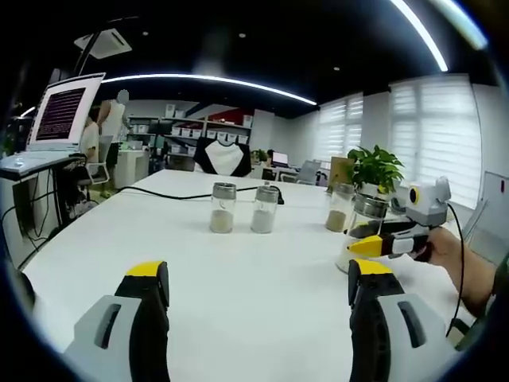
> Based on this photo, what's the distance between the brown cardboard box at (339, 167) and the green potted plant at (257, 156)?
Approximately 237.5 cm.
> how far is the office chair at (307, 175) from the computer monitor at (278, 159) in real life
Close to 93.8 cm.
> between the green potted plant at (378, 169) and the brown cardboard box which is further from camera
That would be the brown cardboard box.
